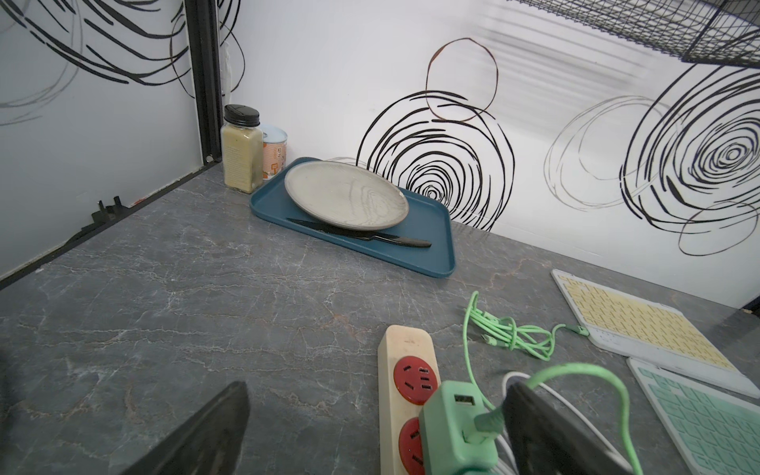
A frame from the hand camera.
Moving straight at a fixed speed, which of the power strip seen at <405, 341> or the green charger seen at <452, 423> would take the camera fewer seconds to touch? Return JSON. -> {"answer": "the green charger"}
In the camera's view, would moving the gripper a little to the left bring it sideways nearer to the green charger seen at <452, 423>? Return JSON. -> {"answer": "no"}
